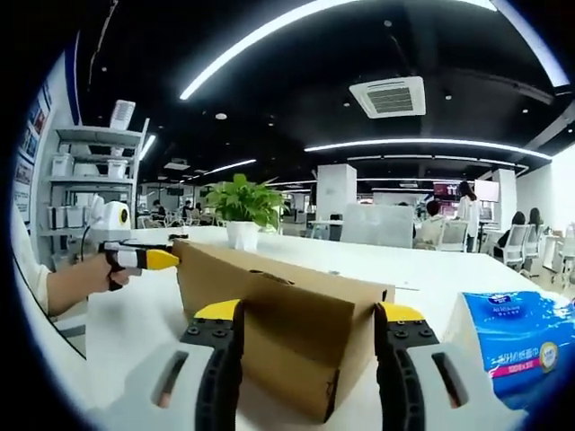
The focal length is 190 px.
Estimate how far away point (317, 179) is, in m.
5.80
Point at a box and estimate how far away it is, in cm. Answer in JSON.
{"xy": [308, 349], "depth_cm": 9.1}
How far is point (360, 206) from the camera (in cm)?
119.3
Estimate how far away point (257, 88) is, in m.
2.25
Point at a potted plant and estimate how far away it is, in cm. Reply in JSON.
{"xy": [246, 204], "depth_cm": 75.6}
